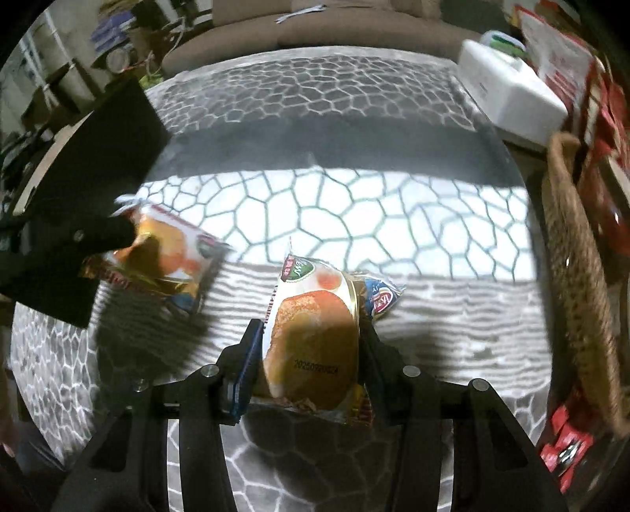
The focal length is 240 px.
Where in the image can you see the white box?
[512, 86]

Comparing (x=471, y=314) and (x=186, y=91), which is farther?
(x=186, y=91)

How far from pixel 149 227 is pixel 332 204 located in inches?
5.35

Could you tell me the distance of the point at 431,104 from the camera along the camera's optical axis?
0.241 metres

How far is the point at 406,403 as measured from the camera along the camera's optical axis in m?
0.062

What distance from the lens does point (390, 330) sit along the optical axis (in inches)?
5.68

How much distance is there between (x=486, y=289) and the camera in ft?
0.471

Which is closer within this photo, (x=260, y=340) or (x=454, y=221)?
(x=260, y=340)

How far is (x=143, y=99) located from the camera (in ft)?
0.653

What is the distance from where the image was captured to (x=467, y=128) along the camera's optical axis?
0.217 metres

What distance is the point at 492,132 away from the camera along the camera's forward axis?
0.638ft

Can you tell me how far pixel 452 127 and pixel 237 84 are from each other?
13.45 inches

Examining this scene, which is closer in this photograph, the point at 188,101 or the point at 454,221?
the point at 454,221

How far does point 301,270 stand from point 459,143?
0.232 m

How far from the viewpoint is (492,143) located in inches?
7.60

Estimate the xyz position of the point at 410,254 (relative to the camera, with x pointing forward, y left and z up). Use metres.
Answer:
(0.163, -0.071, 0.005)

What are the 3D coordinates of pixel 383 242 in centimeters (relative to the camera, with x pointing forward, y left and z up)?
(16.9, -5.3, 1.4)

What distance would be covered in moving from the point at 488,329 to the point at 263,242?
179 mm
